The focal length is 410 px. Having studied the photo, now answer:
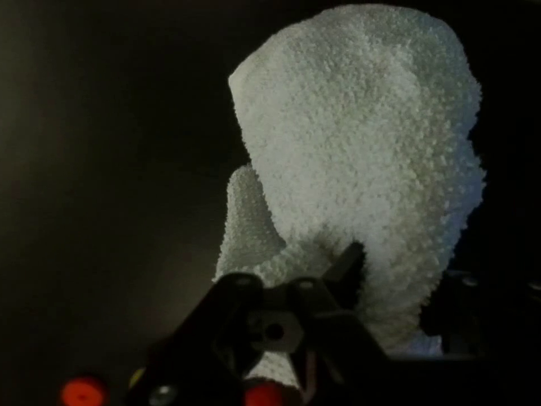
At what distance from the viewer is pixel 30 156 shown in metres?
0.33

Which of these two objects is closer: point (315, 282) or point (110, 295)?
point (315, 282)

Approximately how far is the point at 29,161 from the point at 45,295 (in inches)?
4.85

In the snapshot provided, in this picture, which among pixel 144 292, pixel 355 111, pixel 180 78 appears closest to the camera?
pixel 355 111

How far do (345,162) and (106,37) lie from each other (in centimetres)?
22.2

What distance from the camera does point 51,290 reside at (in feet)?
1.23

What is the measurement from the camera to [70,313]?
386 millimetres

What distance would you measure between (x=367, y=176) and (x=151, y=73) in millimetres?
214

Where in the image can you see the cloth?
[368,130]

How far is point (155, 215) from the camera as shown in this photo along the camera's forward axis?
347 mm

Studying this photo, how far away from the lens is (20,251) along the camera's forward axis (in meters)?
0.36

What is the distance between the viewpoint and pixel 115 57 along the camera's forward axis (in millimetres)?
299

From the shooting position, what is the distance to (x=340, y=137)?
0.506 ft

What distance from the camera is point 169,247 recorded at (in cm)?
35.9

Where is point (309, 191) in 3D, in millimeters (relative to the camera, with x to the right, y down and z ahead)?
(15, -4, 160)

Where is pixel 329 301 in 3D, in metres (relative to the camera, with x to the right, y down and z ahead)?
(0.016, 0.027, 0.112)

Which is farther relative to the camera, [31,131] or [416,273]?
[31,131]

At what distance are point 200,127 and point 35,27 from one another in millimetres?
124
